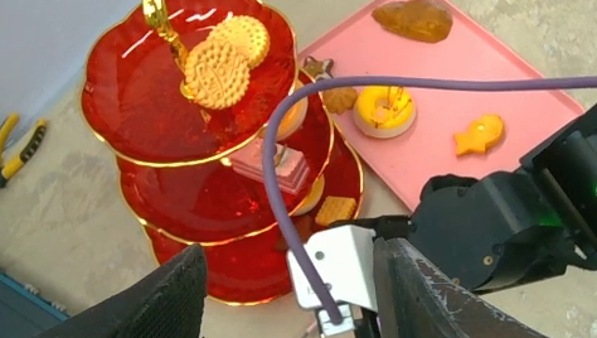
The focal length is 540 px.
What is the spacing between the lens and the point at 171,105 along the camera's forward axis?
1.322ft

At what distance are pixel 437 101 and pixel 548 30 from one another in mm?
168

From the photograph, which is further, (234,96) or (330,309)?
(234,96)

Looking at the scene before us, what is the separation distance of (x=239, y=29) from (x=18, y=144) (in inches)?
17.10

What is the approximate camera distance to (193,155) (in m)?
0.370

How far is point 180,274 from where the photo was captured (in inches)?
4.72

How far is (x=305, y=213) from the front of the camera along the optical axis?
57.5 centimetres

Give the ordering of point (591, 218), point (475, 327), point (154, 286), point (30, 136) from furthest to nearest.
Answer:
1. point (30, 136)
2. point (591, 218)
3. point (154, 286)
4. point (475, 327)

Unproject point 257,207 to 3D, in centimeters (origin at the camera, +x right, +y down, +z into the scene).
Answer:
(-3.4, 3.3, 47.0)

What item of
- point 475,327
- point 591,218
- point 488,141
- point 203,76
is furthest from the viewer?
point 488,141

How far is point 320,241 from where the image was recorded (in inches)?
13.52

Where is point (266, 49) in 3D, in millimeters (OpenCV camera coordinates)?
(-23, -89, 405)

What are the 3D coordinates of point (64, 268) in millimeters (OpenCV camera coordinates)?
(-258, 110, 614)

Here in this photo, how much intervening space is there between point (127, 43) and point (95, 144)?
0.999 feet

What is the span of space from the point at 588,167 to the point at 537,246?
5.1 cm

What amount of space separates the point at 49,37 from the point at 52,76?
54 millimetres

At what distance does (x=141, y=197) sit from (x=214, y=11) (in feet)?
0.545

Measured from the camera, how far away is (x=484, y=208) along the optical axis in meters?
0.280

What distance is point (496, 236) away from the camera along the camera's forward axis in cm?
27.1

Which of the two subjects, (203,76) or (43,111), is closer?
(203,76)

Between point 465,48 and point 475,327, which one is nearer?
point 475,327

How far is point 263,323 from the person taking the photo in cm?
54.7

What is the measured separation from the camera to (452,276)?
0.282 metres
